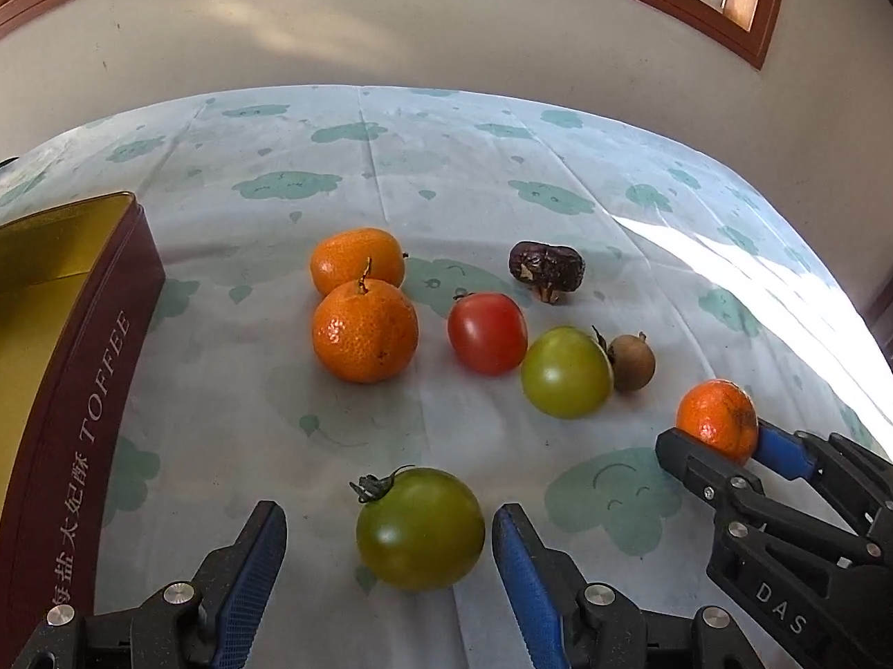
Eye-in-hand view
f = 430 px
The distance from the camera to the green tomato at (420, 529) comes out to four inches.
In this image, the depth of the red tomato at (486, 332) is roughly six inches.
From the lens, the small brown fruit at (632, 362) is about six inches away.
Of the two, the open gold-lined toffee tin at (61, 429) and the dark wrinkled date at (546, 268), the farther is the dark wrinkled date.
